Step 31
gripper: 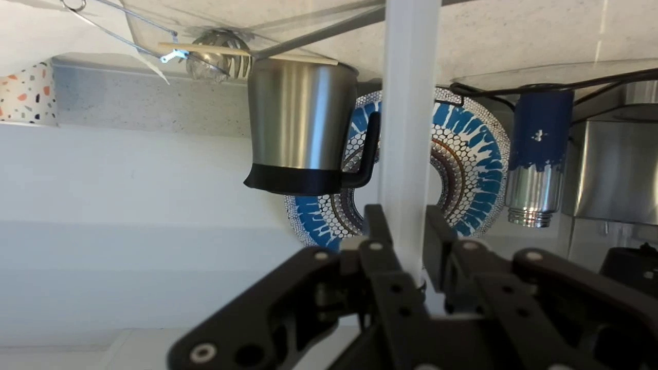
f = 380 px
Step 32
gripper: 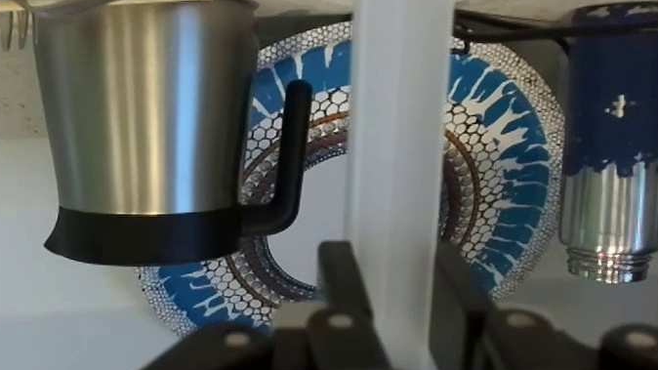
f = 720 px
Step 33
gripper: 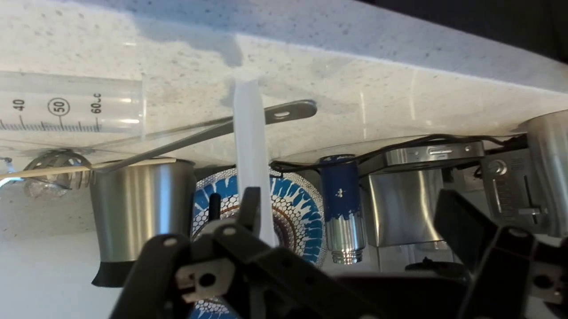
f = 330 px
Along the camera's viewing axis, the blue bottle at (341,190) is 0.60 m out.
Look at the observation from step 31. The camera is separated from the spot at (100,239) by 0.70 m.
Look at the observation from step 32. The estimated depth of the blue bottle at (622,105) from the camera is 0.53 m.
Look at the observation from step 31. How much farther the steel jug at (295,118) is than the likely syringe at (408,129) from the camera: 0.32 m.
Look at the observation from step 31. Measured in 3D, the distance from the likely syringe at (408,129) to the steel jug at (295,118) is 0.33 m.
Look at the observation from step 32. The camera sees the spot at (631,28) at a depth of 0.51 m.
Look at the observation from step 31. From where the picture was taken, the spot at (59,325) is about 0.71 m away.
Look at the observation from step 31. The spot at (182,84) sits 0.68 m from the camera.
